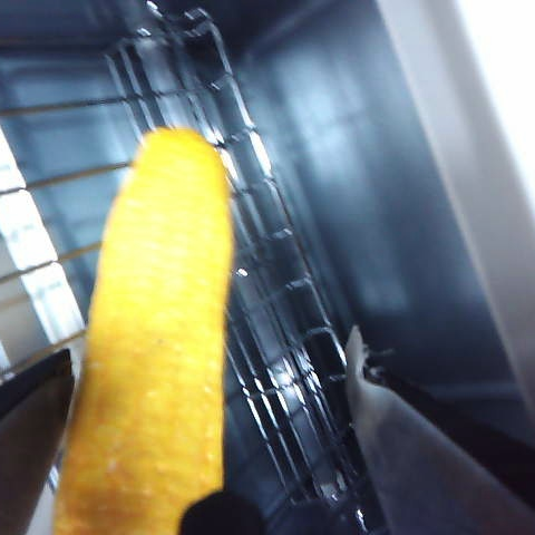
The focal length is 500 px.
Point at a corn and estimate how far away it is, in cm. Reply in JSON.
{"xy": [144, 446], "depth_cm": 11.0}
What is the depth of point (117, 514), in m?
0.10
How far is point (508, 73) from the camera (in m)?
0.08
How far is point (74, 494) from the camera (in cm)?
10.7
